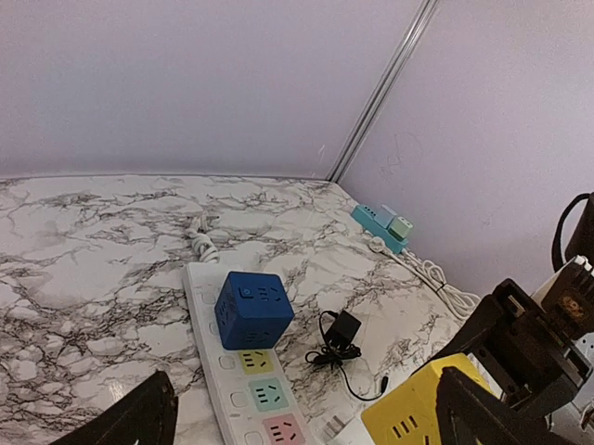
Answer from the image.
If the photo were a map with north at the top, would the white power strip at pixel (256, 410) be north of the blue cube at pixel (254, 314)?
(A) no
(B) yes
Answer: A
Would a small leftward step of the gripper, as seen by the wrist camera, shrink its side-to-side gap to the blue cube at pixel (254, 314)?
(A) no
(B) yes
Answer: B
